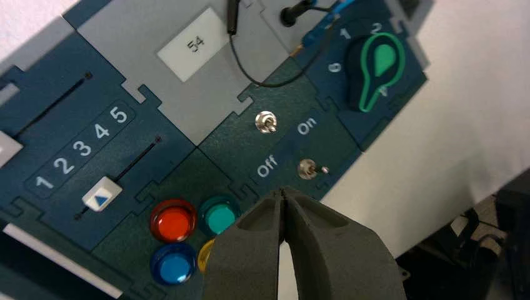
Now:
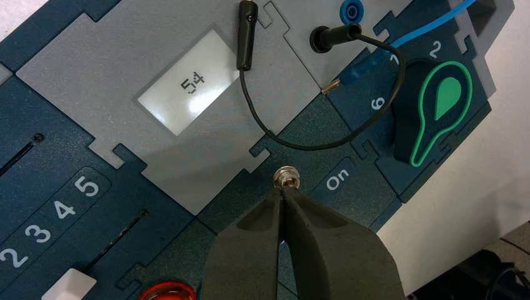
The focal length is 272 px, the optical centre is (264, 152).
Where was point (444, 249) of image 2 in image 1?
[423, 213]
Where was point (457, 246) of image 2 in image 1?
[436, 211]
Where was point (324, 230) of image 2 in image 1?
on the gripper
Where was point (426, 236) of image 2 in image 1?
[406, 200]
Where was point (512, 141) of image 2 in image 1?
[473, 115]
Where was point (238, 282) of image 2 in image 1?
on the gripper
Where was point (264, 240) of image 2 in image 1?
on the gripper
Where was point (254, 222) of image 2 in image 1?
on the gripper
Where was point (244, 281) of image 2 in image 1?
on the gripper
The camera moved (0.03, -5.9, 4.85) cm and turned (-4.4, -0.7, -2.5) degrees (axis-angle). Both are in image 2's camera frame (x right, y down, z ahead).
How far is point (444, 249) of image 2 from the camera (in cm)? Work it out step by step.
In image 1: (423, 213)
Lens distortion: small
With the camera's turn undone = (423, 213) rotated by (4.4, 0.7, 2.5) degrees = (423, 199)
Shift in y = 199 - 249 = -50 px
Pixels from centre = 199 - 152 = 47 px
Depth = (focal length * move down - pixels from centre * move ahead) / shift = (272 * (-5.9) - 47 * 4.85) / (-50) = (-1604.8 - 227.95) / (-50) = -1832.75 / (-50) = 36.7 cm
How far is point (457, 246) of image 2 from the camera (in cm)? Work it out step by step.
In image 1: (436, 211)
Lens distortion: small
With the camera's turn undone = (436, 211) rotated by (4.4, 0.7, 2.5) degrees = (436, 197)
Shift in y = 197 - 246 = -49 px
Pixels from centre = 197 - 152 = 45 px
Depth = (focal length * move down - pixels from centre * move ahead) / shift = (272 * (-5.9) - 45 * 4.85) / (-49) = (-1604.8 - 218.25) / (-49) = -1823.05 / (-49) = 37.2 cm
